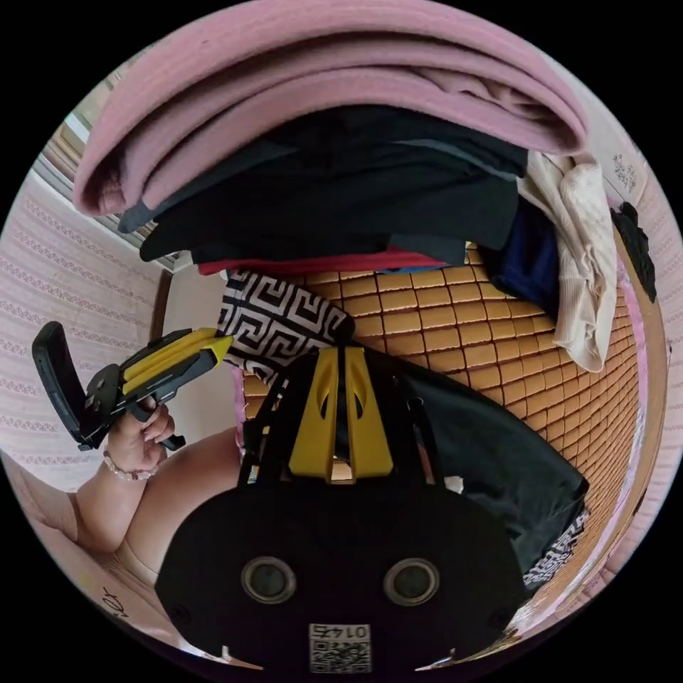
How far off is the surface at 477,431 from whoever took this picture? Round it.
Approx. 17cm.
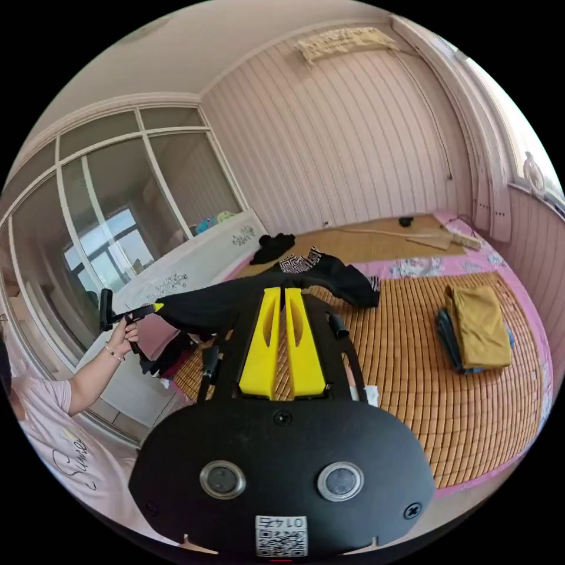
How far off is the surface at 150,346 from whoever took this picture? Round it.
Approx. 67cm.
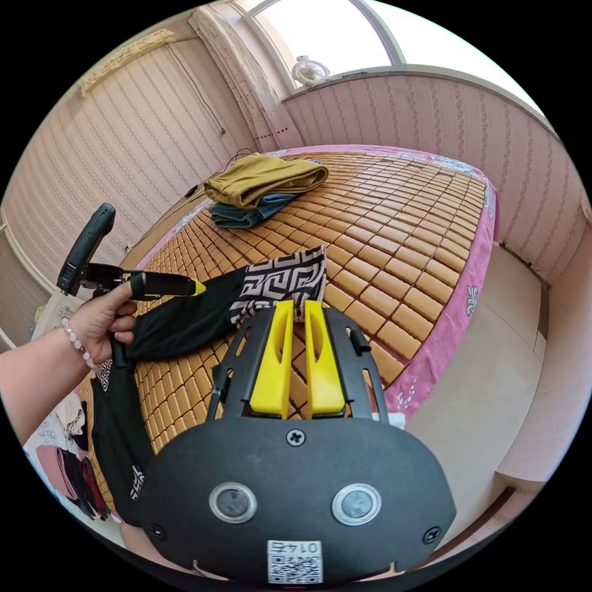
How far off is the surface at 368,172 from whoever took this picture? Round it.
Approx. 35cm.
